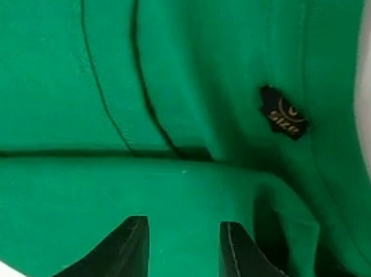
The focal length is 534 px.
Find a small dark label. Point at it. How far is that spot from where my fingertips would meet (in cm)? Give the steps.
Where the fingertips would meet: at (181, 234), depth ≈ 14.9 cm
Small dark label: at (284, 110), depth ≈ 16.4 cm
Forward = object depth - fingertip depth = 16.4 - 14.9 = 1.5 cm
Right of the fingertips ≈ 3.1 cm
Down from the fingertips ≈ -3.6 cm
Straight-line distance = sqrt(forward^2 + right^2 + down^2) = sqrt(1.5^2 + 3.1^2 + (-3.6)^2) = 5.0 cm
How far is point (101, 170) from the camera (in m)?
0.213
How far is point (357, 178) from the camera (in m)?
0.177
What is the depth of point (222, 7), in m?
0.154
